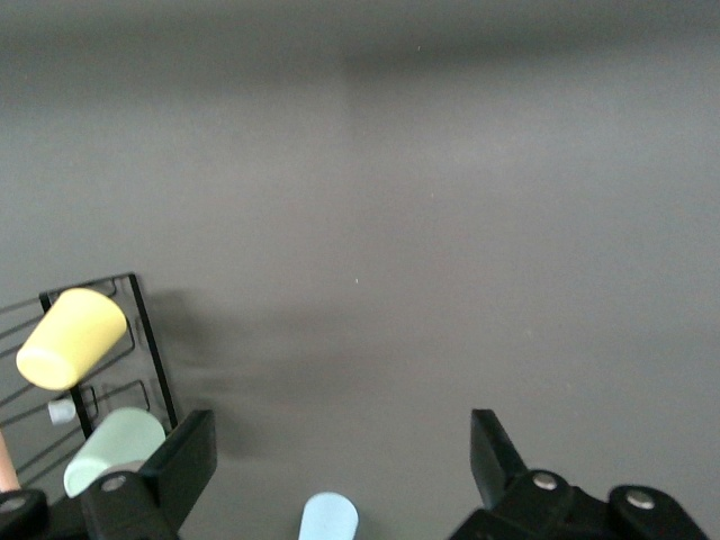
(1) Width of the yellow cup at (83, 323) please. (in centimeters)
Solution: To grasp the yellow cup at (83, 323), the gripper must open about 7.0 centimeters.
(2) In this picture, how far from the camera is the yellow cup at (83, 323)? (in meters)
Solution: The distance from the camera to the yellow cup at (83, 323) is 0.458 meters.
